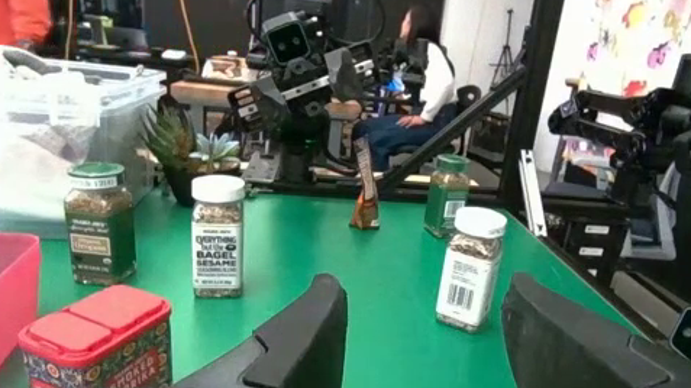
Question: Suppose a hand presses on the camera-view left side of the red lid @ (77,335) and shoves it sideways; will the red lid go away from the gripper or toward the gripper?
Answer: Toward the gripper

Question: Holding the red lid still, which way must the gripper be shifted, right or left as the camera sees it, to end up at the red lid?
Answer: Left

